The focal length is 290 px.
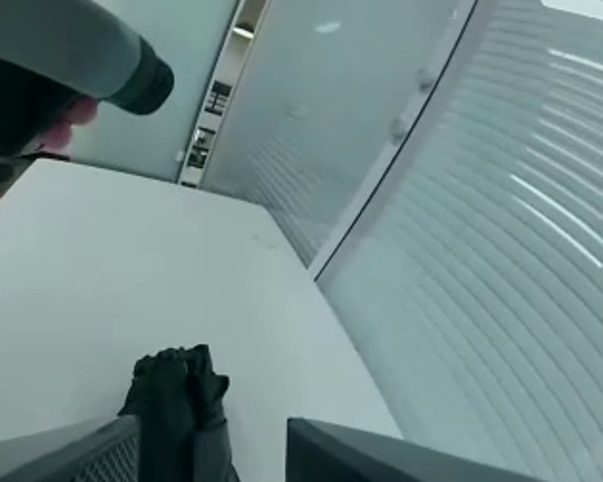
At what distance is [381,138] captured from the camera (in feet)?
1.84

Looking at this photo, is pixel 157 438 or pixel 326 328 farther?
pixel 326 328

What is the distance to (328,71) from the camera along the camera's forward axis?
0.76 m

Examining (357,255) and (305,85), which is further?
(305,85)

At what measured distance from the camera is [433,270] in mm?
439

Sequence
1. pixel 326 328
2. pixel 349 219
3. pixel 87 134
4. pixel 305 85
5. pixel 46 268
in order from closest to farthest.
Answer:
1. pixel 46 268
2. pixel 326 328
3. pixel 349 219
4. pixel 305 85
5. pixel 87 134

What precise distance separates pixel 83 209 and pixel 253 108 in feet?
2.96

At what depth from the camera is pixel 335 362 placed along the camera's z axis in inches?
16.32

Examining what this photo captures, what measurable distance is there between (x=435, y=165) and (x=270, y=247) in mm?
339

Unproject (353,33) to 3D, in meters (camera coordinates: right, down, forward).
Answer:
(0.153, -0.525, 0.695)

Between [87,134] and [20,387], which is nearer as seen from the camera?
[20,387]

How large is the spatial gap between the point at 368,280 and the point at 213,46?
2.35m

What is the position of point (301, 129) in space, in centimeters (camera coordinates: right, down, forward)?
(0.8, -31.2, 81.3)

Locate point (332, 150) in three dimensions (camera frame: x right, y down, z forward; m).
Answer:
(0.074, -0.209, 0.682)

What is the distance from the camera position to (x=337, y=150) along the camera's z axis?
2.176 ft

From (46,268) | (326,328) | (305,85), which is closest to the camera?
(46,268)

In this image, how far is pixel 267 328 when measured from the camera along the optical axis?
40.1 centimetres

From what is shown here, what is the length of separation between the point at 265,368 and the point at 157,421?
0.20 meters

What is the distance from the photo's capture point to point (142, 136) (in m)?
2.17

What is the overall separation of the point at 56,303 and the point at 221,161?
4.059 ft

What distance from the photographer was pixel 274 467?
0.23 metres

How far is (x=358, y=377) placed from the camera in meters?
0.41

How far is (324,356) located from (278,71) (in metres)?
1.00
